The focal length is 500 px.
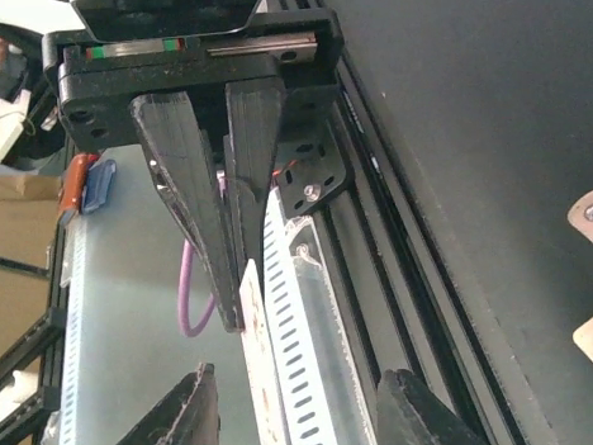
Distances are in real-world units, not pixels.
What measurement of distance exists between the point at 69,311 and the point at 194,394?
0.718m

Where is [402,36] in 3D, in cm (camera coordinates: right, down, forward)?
(9.1, -16.0, 42.6)

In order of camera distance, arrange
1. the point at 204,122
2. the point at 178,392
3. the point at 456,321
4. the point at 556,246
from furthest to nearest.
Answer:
1. the point at 456,321
2. the point at 556,246
3. the point at 204,122
4. the point at 178,392

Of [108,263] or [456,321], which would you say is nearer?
[456,321]

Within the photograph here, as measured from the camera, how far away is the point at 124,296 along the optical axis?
616mm

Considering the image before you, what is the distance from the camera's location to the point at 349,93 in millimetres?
449

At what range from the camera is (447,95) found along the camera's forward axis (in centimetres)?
37.0

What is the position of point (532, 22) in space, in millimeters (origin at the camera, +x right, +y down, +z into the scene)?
(162, -137, 341)

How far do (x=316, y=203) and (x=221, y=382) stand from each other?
18.1 cm

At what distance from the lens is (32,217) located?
2875 millimetres

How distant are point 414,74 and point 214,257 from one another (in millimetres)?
303

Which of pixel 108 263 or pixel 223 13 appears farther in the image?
pixel 108 263

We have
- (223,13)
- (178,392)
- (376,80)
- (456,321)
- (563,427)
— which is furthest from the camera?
(376,80)

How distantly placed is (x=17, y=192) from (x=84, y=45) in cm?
322.8

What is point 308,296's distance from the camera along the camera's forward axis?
1.322 ft

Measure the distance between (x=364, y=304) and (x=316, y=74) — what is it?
21.0 cm

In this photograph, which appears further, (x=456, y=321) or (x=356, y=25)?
(x=356, y=25)

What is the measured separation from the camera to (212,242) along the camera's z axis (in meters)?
0.156

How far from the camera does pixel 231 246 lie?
0.527ft

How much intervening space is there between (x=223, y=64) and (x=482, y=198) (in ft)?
0.725

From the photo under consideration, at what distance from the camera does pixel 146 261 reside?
60.6cm

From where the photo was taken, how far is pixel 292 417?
0.371m

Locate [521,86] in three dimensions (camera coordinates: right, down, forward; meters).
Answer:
(0.149, -0.090, 0.330)
